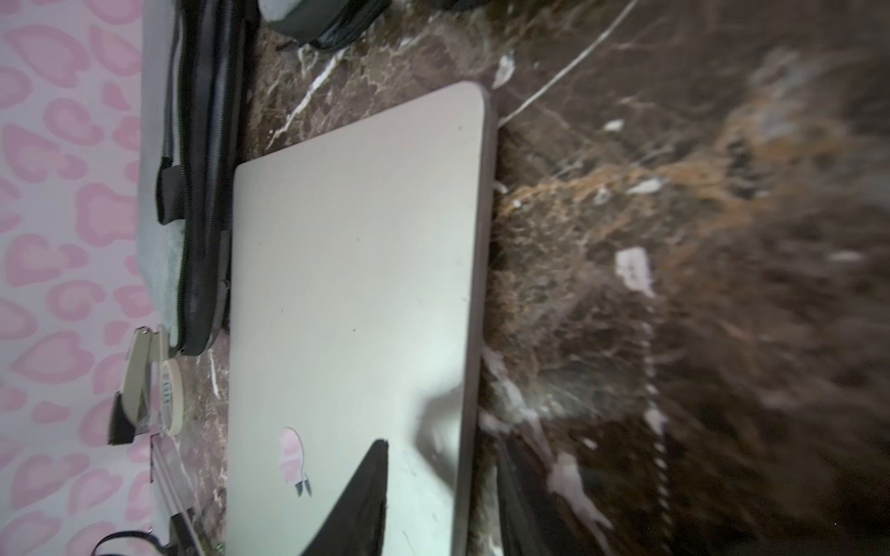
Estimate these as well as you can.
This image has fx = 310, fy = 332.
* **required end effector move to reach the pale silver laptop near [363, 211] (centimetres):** 3.2 to the left, 5.5 up, 5.9 forward
